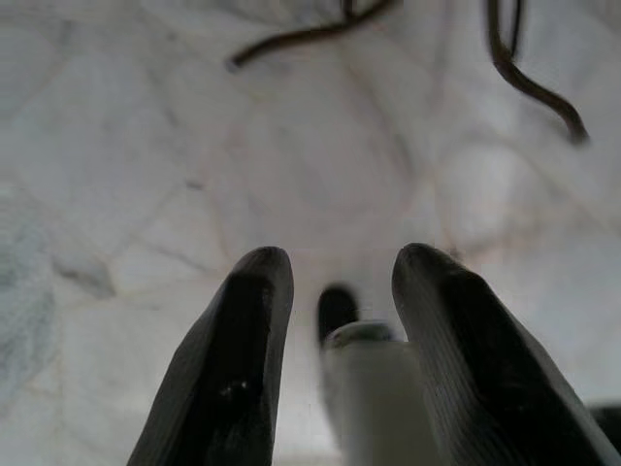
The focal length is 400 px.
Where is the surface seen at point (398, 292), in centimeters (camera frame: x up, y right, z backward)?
(-1.5, 2.1, -10.1)

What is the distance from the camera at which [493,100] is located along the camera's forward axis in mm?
755

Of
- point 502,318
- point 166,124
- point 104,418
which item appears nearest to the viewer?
point 502,318

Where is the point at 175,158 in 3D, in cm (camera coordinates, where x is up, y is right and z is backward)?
(14.0, -26.4, -74.2)

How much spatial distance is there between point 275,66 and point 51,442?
2.614 ft

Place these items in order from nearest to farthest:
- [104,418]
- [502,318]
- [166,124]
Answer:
[502,318] → [104,418] → [166,124]

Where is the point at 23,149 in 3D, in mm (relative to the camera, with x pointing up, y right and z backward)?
(169, -595, -796)

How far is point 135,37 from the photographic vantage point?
829 mm

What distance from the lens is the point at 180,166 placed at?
28.88 inches

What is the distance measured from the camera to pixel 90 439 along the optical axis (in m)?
0.661

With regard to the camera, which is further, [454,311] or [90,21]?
[90,21]

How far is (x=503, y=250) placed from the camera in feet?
2.230

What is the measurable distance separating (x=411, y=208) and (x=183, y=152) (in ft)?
1.432

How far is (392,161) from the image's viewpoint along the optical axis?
0.713m

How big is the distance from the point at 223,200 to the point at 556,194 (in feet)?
1.964

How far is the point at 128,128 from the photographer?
0.786 metres

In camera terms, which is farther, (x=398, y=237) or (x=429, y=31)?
(x=429, y=31)

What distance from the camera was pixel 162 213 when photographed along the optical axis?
70.7cm

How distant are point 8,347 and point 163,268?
0.300m

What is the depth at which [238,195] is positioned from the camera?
708 mm

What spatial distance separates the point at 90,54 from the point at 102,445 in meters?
0.768

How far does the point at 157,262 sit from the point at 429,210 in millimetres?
487
